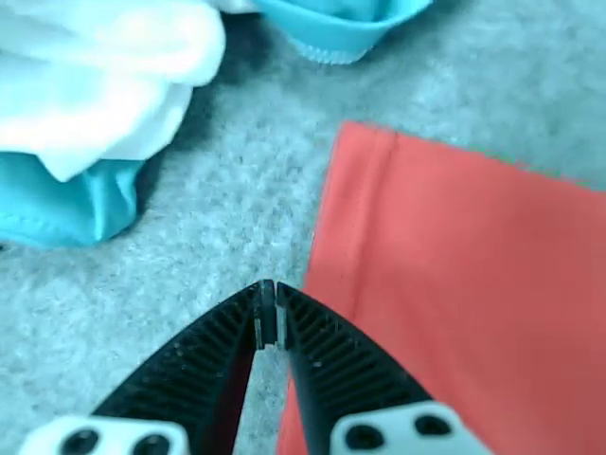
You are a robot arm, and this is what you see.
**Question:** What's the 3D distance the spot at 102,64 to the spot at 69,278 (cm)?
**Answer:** About 7.6cm.

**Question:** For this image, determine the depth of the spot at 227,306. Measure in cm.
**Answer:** About 11.4cm.

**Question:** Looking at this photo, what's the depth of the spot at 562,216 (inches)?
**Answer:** About 5.8in.

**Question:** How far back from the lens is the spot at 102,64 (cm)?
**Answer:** About 12.2cm.

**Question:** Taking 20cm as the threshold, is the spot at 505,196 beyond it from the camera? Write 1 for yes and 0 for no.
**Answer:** 0

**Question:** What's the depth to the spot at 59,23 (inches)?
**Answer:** About 4.6in.

